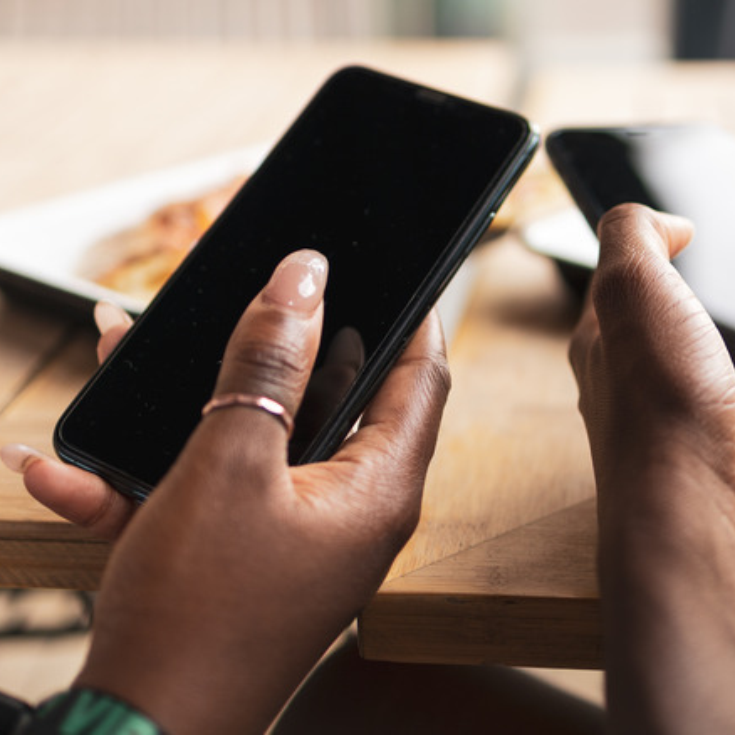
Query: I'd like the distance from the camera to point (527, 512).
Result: about 40.1 cm
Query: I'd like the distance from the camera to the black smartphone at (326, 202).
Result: about 42.2 cm
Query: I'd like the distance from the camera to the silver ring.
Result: about 34.0 cm
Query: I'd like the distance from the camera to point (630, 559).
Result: about 33.3 cm
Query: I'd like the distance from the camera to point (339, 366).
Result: about 39.2 cm
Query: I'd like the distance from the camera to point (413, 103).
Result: about 43.3 cm
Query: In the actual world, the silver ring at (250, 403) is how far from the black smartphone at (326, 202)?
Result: about 10.1 cm
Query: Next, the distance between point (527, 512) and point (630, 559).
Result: about 7.2 cm
